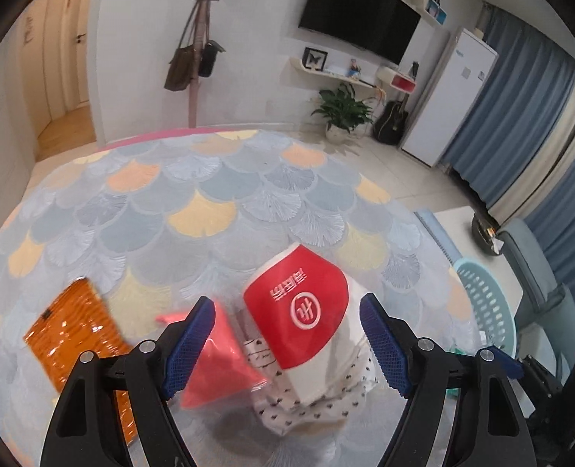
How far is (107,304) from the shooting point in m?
0.122

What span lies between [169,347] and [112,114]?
1708 mm

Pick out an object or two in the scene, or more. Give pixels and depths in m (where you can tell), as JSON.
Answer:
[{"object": "pink packet", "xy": [217, 361], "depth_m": 0.114}, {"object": "orange wrapper", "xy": [75, 335]}, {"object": "red-and-white paper bag", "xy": [304, 314], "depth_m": 0.115}]

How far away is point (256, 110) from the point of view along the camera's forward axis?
1573 millimetres

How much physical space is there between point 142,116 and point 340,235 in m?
1.630

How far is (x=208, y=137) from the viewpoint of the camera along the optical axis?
0.827ft

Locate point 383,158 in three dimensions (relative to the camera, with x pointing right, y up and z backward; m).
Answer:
(0.916, 0.719, -2.017)

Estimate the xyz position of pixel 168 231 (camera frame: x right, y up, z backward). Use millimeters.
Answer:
(-96, 2, -170)

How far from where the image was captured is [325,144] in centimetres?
184.5

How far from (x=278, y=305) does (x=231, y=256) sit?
0.238ft

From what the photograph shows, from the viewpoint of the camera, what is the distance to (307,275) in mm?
124

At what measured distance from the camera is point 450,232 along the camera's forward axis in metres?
0.866

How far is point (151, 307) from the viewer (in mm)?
133

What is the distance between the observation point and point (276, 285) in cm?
11.7

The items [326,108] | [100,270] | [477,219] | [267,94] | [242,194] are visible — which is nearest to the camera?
[100,270]

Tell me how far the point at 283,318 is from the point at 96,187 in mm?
218

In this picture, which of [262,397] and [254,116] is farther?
[254,116]

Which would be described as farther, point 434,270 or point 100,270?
point 434,270
